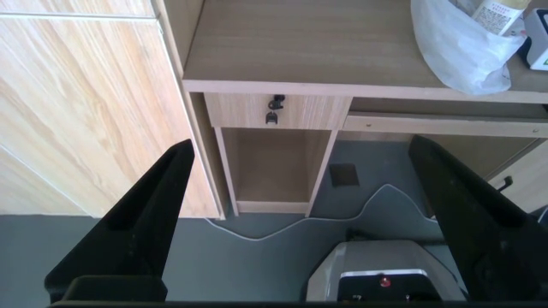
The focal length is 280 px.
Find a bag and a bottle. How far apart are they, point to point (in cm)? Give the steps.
Bag: at (467, 54), depth ≈ 46.7 cm
Bottle: at (497, 13), depth ≈ 45.9 cm
Gap in the image plane ≈ 8.3 cm
Depth gap = 46.7 - 45.9 = 0.8 cm
Total distance = √(gap in the image plane² + depth gap²) = √(8.3² + 0.8²) = 8.3 cm
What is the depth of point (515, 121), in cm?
61.3
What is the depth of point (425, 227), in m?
1.086
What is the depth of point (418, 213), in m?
1.115
